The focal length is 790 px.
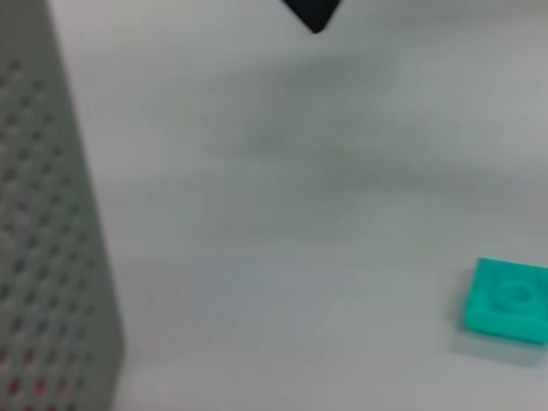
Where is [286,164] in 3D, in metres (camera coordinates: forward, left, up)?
(0.404, -0.006, 0.021)

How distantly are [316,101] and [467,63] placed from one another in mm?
100

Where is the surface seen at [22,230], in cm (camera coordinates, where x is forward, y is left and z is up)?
(19.7, 6.3, -0.6)

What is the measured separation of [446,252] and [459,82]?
0.168 metres

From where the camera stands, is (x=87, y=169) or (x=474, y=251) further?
(x=474, y=251)

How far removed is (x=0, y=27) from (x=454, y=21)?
1.354ft

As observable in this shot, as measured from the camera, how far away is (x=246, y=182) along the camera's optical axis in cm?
39.4

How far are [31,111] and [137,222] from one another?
0.171m

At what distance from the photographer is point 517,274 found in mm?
297

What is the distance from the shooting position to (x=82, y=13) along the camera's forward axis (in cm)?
64.5

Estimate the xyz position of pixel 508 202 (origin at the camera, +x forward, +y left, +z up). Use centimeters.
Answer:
(35.6, -10.5, 0.2)

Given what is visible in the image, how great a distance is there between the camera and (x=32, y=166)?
205 mm

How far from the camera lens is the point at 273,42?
1.806 ft

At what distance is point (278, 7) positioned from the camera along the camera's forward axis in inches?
24.02

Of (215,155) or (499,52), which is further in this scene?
(499,52)

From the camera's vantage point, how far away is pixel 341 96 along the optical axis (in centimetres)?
46.5

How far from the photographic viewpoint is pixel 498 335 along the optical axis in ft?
0.936

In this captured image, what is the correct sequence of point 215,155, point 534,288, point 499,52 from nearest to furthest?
point 534,288 < point 215,155 < point 499,52

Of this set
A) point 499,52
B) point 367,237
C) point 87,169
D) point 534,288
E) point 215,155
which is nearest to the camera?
point 87,169

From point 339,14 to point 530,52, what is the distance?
152 millimetres

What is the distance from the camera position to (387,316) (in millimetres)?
302

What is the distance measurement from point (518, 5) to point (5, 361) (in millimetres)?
473
